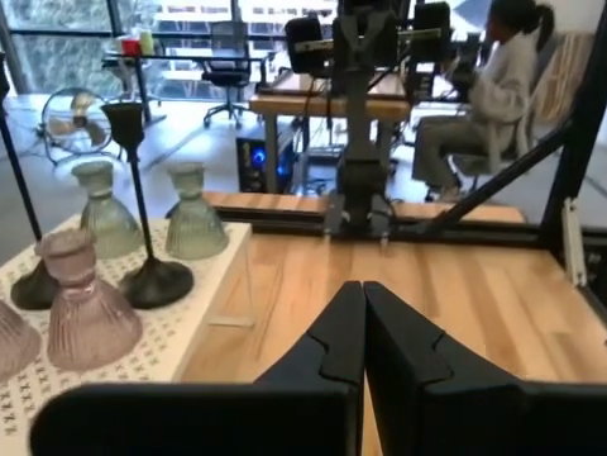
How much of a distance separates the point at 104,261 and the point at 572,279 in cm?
71.3

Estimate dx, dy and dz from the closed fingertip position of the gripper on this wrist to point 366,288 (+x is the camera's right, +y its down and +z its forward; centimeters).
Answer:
(-0.1, -0.5, -0.7)

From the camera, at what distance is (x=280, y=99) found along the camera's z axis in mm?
2049

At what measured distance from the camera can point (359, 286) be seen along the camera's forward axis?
101 millimetres

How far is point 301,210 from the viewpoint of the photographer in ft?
2.909

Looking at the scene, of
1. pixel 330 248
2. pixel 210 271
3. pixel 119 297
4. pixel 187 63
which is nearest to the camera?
pixel 119 297

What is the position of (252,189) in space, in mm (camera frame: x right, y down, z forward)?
(-341, -260, 2802)

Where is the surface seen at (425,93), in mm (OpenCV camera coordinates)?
(675, -743, 2229)

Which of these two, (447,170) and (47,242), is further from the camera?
(447,170)

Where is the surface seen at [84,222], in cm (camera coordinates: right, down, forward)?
(-24.3, -0.6, 46.7)

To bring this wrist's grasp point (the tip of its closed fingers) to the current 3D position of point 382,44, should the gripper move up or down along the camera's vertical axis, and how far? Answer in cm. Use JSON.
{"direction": "up", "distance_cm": 22.8}

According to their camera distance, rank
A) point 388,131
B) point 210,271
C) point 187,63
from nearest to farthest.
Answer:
point 210,271 < point 388,131 < point 187,63

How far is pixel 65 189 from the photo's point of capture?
3.328 metres

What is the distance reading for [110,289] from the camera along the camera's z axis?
335 millimetres

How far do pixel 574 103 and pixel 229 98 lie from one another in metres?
4.645

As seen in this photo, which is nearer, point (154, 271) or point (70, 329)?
point (70, 329)

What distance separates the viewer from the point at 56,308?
0.316 meters

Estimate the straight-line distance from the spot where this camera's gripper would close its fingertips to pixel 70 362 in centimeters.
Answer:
29.0

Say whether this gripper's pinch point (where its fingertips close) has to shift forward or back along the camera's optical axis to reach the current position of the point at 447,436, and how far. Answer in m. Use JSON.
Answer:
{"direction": "back", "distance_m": 0.058}

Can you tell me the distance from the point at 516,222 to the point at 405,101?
4.367ft

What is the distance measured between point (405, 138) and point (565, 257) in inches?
125.41

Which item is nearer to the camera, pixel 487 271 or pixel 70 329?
pixel 70 329

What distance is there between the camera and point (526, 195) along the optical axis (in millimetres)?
2959

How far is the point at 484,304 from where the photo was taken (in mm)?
621

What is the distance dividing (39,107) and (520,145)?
5083mm

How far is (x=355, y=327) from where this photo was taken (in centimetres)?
7.7

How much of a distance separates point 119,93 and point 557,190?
533.9cm
